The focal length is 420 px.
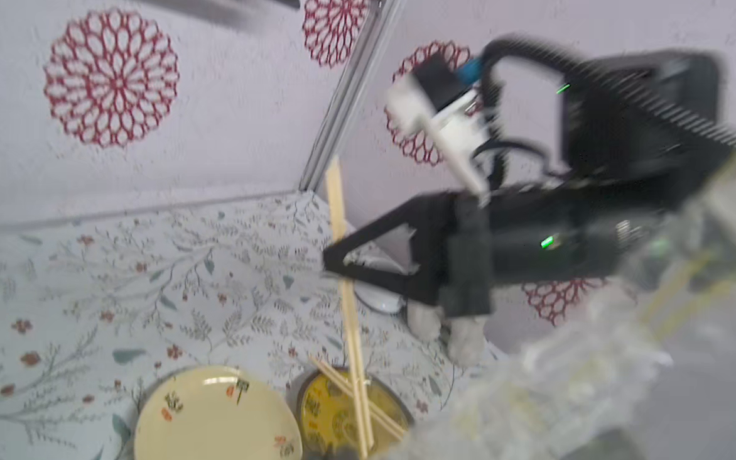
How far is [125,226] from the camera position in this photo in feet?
1.790

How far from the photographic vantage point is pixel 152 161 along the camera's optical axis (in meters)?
0.611

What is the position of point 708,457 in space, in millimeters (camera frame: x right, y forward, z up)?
(496, 656, -312)

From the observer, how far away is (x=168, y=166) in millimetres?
637

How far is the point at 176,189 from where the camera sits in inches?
26.52

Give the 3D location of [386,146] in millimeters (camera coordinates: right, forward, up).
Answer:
(32, 858, 158)

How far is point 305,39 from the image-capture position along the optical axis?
71.7 centimetres

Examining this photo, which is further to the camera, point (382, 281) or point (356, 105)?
point (356, 105)

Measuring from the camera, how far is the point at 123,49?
0.496 metres

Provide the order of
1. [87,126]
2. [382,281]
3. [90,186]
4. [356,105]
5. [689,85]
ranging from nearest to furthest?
1. [689,85]
2. [382,281]
3. [87,126]
4. [90,186]
5. [356,105]

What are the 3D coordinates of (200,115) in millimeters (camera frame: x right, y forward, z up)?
(-261, 636, 165)

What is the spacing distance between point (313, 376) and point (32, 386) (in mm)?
272

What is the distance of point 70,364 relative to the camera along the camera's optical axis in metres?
0.371

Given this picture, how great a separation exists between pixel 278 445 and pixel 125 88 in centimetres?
44.5

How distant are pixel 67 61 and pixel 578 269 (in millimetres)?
541

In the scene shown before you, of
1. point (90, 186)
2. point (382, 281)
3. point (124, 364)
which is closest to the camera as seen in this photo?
point (382, 281)

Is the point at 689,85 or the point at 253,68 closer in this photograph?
the point at 689,85

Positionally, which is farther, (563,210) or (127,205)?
(127,205)

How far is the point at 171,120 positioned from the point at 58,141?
0.147 m

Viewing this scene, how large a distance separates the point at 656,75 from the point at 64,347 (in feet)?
1.599

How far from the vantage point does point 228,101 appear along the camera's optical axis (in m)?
0.661

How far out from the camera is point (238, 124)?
0.704 meters

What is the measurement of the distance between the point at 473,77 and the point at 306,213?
0.590 m
